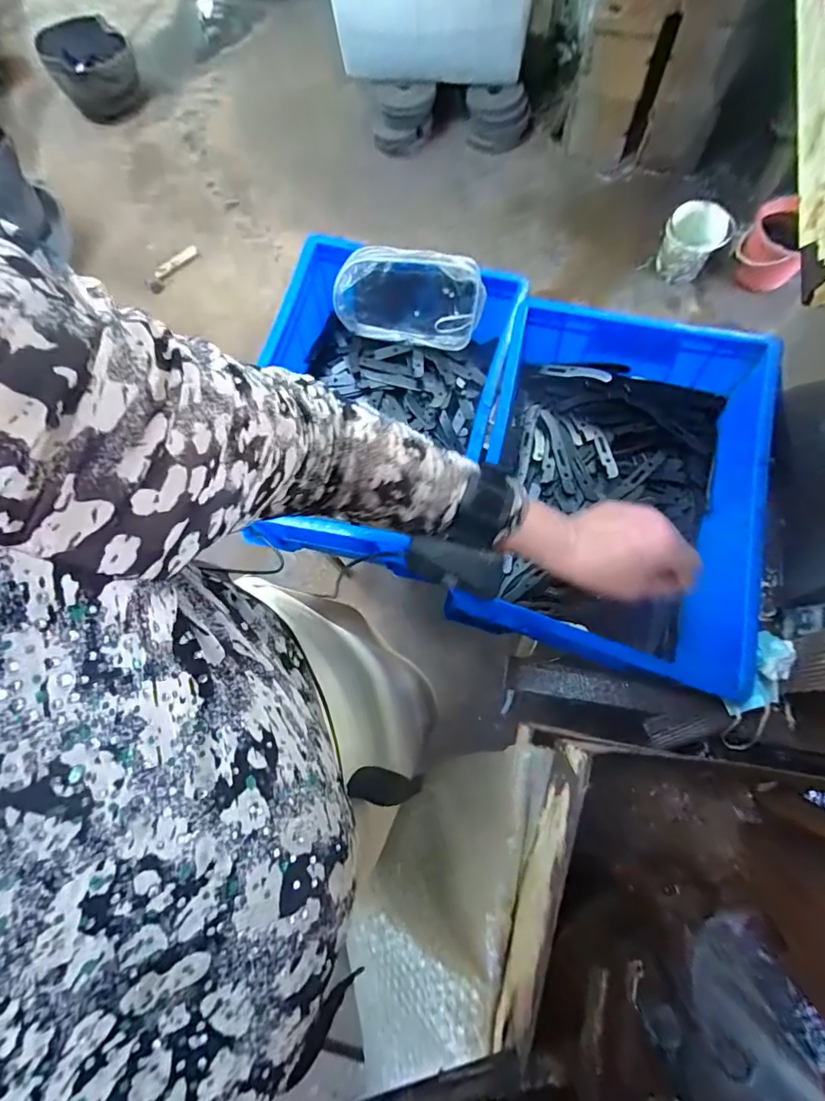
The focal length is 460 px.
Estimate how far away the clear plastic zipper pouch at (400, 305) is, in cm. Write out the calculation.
Opposite edges: (334, 285), (484, 307)
Actual size ≈ 20.9 cm
Size in pixels = √((484 − 334)² + (307 − 285)²) = 152 px
Distance = focal length × actual size ÷ size in pixels = 460 × 20.9 ÷ 152 = 63.2 cm
